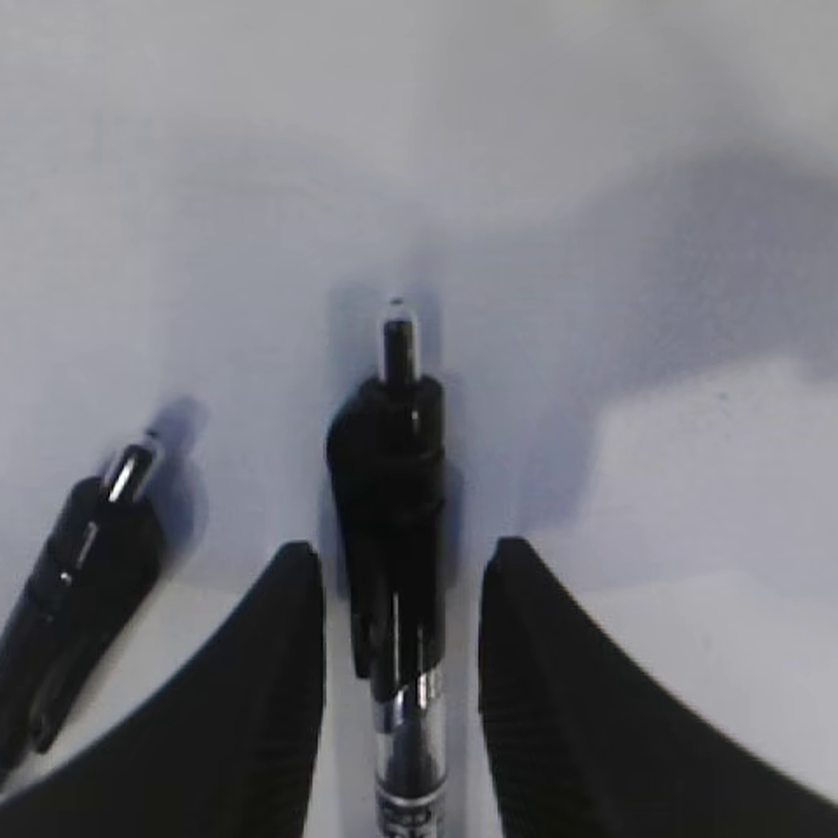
To grasp the black pen seen at 98,563, the jaws have to slide left.
